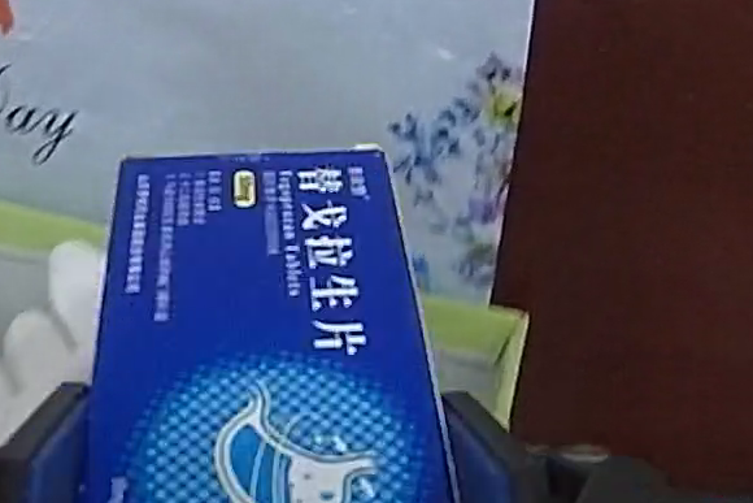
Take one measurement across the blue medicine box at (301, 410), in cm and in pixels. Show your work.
Actual size: about 4.7 cm
Endpoints: (88, 409), (439, 411)
Apparent size = sqrt((439 - 88)^2 + (411 - 409)^2) = 351 px
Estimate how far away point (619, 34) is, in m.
0.284
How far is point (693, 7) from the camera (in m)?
0.275
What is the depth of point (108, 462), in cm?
12.1
